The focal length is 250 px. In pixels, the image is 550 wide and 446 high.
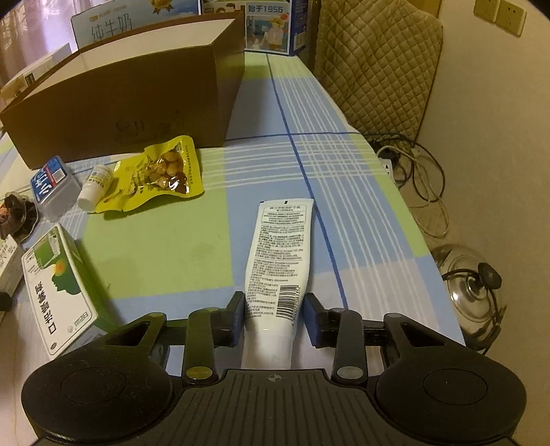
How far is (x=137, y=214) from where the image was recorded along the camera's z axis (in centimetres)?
21.4

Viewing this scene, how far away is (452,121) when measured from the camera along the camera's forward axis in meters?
0.573

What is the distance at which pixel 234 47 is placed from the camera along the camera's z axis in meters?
0.262

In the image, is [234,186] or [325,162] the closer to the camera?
[234,186]

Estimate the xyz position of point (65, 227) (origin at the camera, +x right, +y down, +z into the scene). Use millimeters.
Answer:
(-222, -11, 205)

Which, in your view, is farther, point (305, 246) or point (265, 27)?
point (265, 27)

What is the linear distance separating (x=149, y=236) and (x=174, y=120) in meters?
0.123

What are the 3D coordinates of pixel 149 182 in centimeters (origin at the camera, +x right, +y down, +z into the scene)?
(-12.1, -5.4, 22.4)

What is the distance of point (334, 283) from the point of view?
0.181 metres

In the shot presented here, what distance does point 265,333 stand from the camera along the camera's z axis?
131 mm

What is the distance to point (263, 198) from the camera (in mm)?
224

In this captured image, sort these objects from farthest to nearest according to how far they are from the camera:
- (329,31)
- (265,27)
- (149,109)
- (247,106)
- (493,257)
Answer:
(493,257) → (329,31) → (265,27) → (247,106) → (149,109)

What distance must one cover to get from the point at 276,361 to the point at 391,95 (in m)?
0.777

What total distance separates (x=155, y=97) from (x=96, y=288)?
0.184 metres

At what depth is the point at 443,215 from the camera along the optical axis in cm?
63.5

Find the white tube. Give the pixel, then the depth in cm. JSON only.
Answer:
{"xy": [280, 261], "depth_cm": 15.7}

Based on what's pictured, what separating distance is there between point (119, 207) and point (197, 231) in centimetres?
8.5

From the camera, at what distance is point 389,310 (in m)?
0.169
